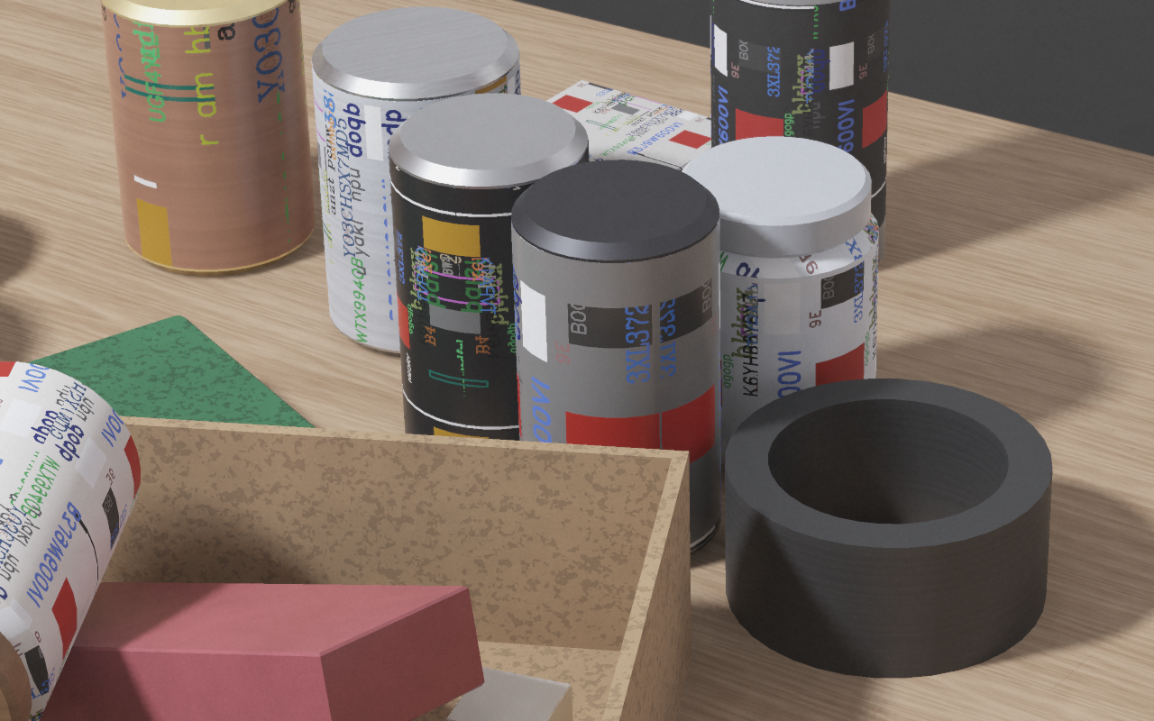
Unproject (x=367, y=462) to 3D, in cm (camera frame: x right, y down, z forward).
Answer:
(-6.4, 3.1, 105.4)

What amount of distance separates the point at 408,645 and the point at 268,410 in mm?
206

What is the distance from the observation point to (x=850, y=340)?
3.759 feet

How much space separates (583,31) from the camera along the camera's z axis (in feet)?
4.90

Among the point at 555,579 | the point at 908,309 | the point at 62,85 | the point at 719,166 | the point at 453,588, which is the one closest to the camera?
the point at 453,588

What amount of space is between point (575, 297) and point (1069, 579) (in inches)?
7.42

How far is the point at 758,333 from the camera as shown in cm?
113.4

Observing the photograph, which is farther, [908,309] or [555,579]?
[908,309]

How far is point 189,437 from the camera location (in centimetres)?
106.0

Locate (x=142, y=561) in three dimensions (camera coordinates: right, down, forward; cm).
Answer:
(-13.8, 6.4, 108.7)

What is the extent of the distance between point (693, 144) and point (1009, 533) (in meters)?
0.32

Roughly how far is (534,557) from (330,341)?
222mm

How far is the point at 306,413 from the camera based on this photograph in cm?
121.3

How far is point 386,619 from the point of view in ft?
3.13

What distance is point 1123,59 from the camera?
321.1 cm

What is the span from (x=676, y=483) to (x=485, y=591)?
83mm

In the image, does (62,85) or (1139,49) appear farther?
(1139,49)

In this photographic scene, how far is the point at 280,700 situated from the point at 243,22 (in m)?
0.38

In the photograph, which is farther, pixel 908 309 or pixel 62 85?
pixel 62 85

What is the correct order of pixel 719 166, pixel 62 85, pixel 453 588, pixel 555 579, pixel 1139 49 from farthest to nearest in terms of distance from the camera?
1. pixel 1139 49
2. pixel 62 85
3. pixel 719 166
4. pixel 555 579
5. pixel 453 588

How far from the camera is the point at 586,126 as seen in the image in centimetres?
134.7

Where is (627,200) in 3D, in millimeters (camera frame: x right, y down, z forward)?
(16, -51, 1082)

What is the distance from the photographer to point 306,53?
148.1 cm
